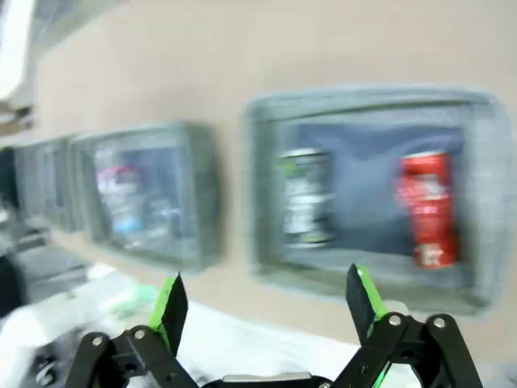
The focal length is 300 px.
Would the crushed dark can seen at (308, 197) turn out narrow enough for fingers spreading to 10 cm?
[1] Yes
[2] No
1
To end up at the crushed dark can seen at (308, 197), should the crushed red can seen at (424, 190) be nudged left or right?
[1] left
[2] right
1
